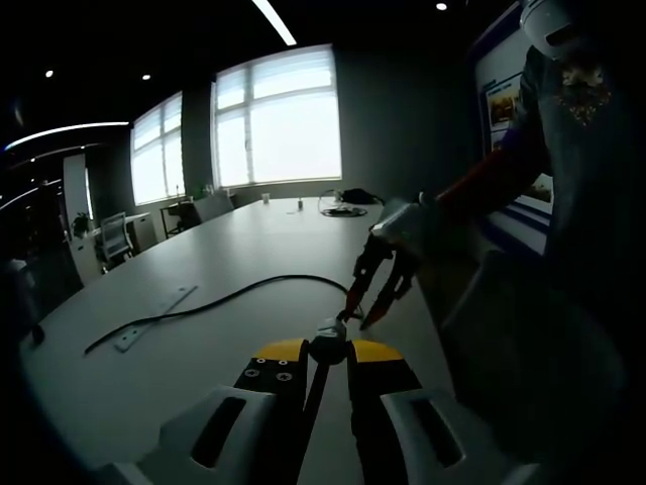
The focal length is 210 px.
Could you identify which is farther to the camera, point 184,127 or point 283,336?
point 184,127

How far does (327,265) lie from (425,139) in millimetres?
2082

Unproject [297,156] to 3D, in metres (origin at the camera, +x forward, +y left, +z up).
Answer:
(2.382, 0.323, 1.055)

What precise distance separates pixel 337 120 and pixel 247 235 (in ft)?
6.193

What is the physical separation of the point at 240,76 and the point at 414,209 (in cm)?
324.7

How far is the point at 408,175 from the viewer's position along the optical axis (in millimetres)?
2117

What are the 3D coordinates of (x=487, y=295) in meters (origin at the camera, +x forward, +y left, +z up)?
(0.238, -0.238, -0.074)

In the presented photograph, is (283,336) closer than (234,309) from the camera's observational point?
Yes

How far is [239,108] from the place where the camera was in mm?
2306

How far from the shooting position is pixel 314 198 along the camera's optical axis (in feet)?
6.345

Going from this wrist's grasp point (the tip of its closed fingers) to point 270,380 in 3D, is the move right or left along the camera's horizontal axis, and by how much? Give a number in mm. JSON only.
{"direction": "left", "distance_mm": 25}

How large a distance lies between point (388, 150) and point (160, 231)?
406.5cm

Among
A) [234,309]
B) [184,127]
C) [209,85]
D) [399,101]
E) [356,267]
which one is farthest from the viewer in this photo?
[184,127]

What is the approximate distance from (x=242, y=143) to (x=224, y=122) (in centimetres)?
50.0

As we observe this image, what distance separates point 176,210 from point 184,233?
6.883ft

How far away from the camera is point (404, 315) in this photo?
0.370 m

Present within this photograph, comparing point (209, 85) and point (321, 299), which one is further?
point (209, 85)

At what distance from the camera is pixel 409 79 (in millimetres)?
1708

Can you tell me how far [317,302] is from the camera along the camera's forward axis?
1.437 feet

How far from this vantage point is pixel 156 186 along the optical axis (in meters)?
3.064

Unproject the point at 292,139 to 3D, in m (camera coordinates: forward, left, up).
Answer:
(2.326, 0.386, 1.255)

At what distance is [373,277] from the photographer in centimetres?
52.0

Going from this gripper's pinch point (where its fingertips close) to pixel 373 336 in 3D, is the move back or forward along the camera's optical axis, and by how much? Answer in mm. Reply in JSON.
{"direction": "forward", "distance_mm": 213}

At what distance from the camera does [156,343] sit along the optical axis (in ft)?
0.951

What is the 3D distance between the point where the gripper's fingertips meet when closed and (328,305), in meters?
0.316

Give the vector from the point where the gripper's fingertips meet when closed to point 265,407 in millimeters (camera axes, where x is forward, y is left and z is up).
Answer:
(-64, 22, 7)

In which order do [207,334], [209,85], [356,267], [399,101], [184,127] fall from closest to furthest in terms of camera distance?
[356,267] → [207,334] → [399,101] → [209,85] → [184,127]
